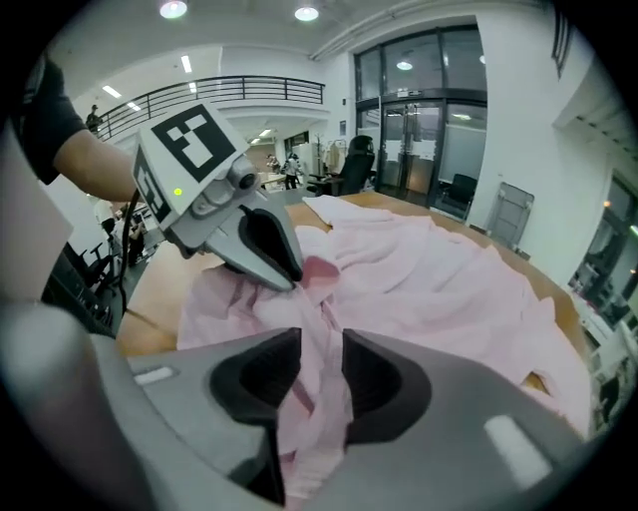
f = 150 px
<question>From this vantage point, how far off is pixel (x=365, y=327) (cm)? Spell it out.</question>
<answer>sixteen centimetres</answer>
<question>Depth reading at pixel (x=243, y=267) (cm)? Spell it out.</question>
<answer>thirteen centimetres</answer>
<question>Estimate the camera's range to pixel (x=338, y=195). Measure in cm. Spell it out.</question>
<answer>one hundred forty-six centimetres</answer>
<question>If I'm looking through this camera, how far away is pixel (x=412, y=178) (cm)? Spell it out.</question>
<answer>three hundred sixteen centimetres</answer>
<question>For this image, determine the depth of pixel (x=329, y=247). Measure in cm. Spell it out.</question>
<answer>twenty-six centimetres</answer>
